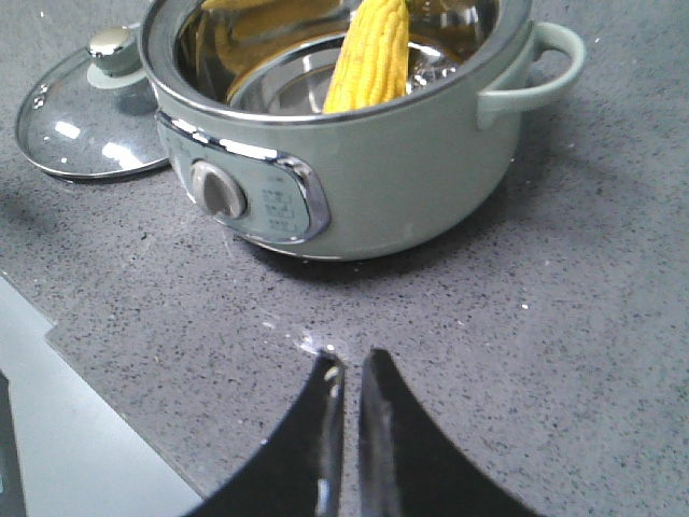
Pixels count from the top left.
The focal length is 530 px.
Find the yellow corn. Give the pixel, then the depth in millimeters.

(371, 54), 343 mm

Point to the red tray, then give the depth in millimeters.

No red tray in this image

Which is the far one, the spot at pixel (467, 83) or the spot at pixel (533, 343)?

The spot at pixel (533, 343)

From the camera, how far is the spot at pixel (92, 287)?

Approximately 375 mm

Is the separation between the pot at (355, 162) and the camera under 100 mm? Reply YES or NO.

NO

